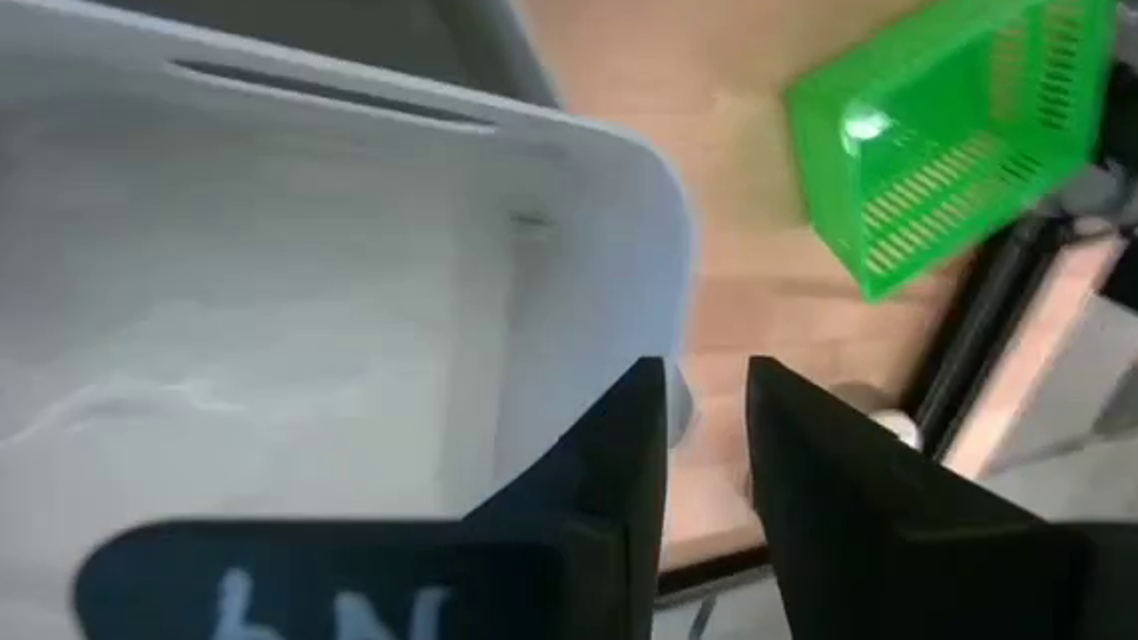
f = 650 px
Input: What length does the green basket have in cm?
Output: 16.9 cm
